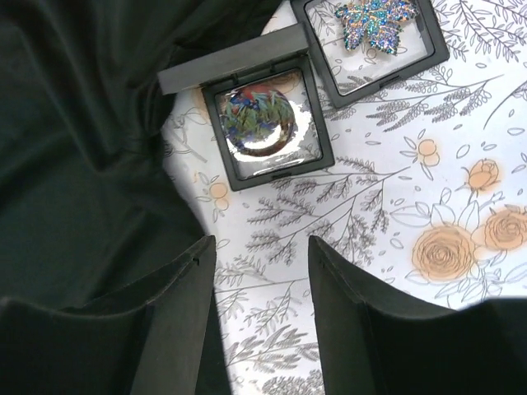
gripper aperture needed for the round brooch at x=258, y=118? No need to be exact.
approximately 5 cm
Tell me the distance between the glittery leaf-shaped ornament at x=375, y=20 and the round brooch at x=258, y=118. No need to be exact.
approximately 8 cm
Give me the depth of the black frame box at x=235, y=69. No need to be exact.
approximately 14 cm
